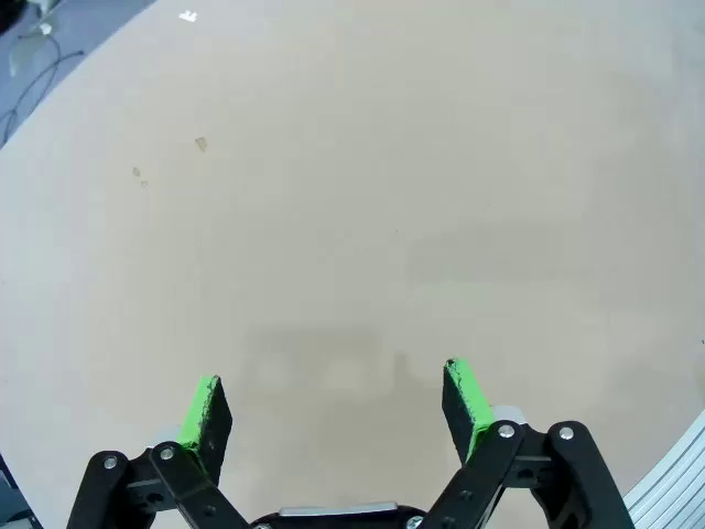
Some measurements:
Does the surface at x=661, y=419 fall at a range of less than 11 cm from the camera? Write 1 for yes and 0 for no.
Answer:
0
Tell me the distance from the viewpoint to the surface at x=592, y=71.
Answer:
24.2 cm
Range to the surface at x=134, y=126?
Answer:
27.8 cm
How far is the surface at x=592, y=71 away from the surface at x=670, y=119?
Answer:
8.0 cm
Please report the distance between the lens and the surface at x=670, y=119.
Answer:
23.3 cm
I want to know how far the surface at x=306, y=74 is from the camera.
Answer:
26.7 cm
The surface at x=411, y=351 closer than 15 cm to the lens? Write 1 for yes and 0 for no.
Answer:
0
